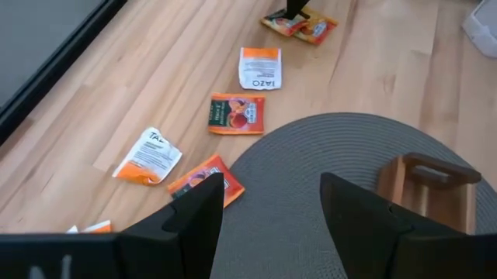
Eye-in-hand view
What's the 3D distance the wooden tray at x=425, y=183 to the orange sachet at x=237, y=108? Roughly is fine. Tell me briefly.
Roughly 10 inches in a straight line.
how wide the orange sachet at x=237, y=108 is? Roughly is fine. Tell me briefly.
About 3 inches.
